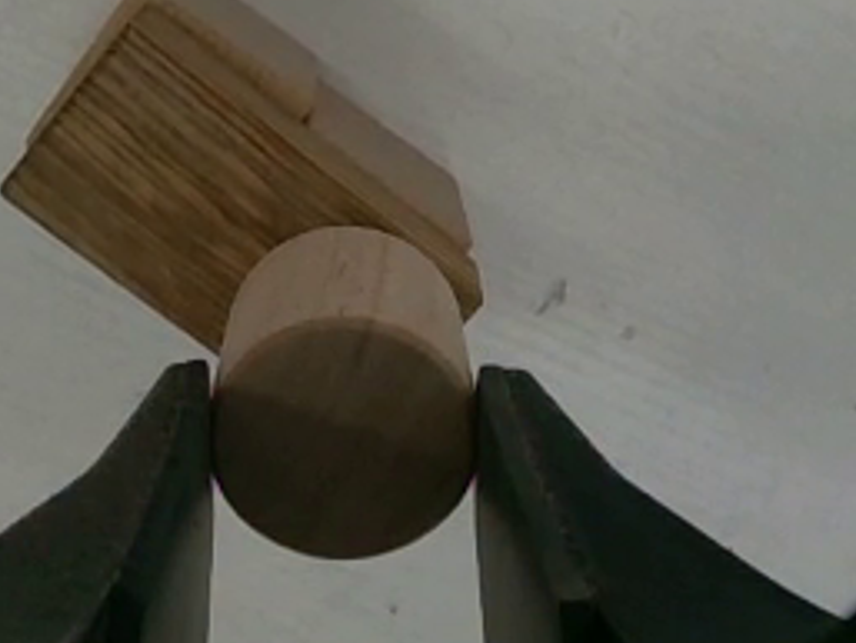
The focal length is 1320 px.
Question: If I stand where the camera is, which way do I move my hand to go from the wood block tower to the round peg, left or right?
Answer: right

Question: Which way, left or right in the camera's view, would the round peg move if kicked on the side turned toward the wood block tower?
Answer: right

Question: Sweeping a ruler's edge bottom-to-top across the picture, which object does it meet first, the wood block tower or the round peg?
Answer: the round peg

